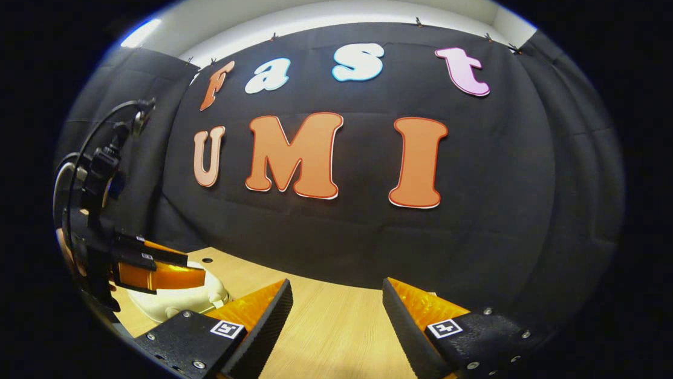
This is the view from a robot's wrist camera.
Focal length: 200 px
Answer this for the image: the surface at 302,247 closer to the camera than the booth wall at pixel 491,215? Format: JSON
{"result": false}
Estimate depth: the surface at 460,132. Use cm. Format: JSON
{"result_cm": 47.5}
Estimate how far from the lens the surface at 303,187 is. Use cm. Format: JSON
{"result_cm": 61.6}
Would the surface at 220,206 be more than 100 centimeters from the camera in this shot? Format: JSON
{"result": false}
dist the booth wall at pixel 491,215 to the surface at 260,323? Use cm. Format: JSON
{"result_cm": 66.1}
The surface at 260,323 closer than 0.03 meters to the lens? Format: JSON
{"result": false}
